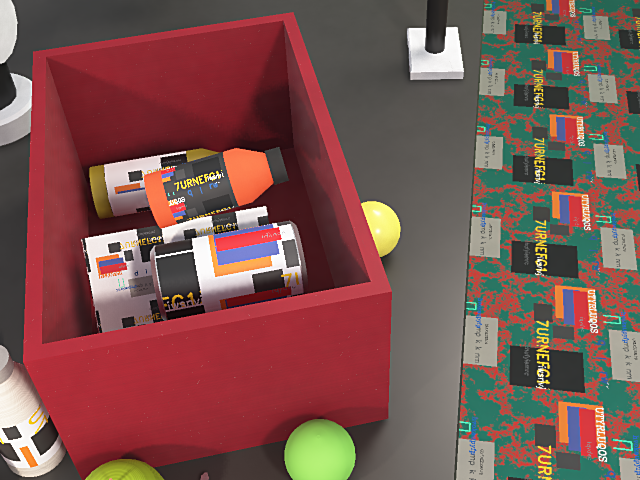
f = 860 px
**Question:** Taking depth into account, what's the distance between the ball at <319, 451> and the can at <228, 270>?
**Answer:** 158 millimeters

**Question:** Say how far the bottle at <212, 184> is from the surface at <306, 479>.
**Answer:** 248 millimeters

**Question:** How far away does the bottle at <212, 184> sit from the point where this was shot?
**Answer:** 714 millimeters

